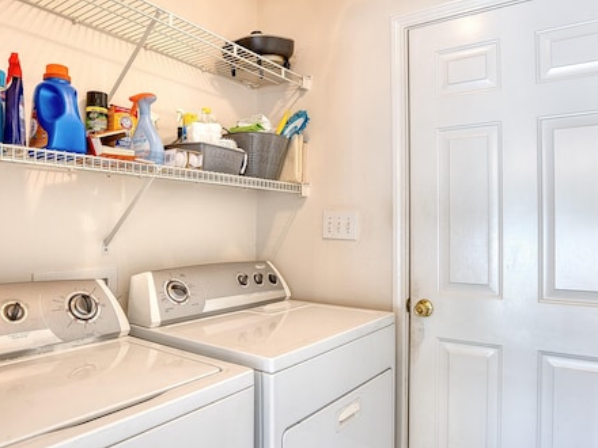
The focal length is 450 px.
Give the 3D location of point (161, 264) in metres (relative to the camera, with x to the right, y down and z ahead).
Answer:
(-0.56, 0.16, 1.80)

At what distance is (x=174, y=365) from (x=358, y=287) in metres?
1.10

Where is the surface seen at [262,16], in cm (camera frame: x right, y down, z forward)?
(-19, -107, 238)

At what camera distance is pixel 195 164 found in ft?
5.21

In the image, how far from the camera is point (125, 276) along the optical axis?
1656mm

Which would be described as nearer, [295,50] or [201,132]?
[201,132]

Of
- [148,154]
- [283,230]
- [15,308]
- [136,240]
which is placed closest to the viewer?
[15,308]

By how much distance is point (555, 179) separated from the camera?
1675 mm

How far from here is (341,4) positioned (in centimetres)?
212

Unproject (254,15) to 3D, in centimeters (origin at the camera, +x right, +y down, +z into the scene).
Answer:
(-23, -107, 238)

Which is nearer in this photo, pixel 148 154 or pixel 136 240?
pixel 148 154

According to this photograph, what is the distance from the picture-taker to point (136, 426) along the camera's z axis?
807 millimetres

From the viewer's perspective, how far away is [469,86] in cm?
184

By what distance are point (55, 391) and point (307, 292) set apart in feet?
4.53

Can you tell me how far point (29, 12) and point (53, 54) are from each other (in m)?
0.13

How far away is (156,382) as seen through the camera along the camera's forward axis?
975 mm

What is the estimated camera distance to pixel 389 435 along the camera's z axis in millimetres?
1766

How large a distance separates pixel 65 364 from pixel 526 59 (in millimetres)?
1819

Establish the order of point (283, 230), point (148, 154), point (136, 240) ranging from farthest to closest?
point (283, 230), point (136, 240), point (148, 154)

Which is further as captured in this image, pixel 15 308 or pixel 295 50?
pixel 295 50

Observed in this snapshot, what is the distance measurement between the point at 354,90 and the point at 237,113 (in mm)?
580

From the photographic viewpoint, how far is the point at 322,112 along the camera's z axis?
2151 millimetres

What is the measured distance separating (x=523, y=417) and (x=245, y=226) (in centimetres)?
142
